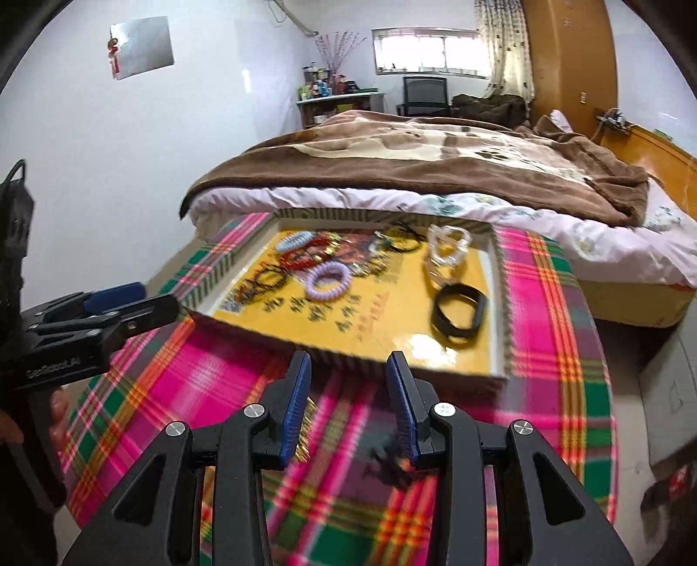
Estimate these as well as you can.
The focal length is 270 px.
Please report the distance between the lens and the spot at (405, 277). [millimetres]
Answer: 294
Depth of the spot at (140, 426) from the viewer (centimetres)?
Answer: 18.5
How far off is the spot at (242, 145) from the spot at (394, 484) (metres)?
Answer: 2.040
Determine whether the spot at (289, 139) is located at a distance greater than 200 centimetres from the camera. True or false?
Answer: false
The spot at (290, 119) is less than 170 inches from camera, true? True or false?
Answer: true
